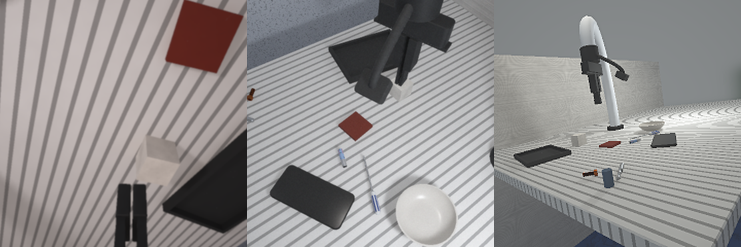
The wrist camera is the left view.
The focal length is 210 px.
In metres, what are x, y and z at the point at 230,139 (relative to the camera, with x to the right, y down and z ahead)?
(0.149, 0.022, 0.287)

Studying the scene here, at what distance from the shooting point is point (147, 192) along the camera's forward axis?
1.176 ft

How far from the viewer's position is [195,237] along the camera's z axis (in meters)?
0.437

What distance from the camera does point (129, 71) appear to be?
238 millimetres

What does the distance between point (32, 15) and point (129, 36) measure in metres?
0.095

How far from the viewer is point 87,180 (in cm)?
34.6

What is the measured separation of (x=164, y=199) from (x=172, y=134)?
0.145m

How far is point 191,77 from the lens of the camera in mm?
239

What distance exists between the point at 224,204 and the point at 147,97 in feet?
0.840

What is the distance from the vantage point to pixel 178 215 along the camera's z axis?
0.368 m

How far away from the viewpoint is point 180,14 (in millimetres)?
197

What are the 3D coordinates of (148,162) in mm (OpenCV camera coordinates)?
(31, 48, 258)

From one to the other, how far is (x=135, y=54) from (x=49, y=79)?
102 mm

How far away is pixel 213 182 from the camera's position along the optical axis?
334mm

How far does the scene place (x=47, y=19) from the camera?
0.696 ft

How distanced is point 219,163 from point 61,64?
244 millimetres

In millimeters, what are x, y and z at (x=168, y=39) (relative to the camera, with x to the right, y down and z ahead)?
(47, -87, 217)

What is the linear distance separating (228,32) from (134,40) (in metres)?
0.093
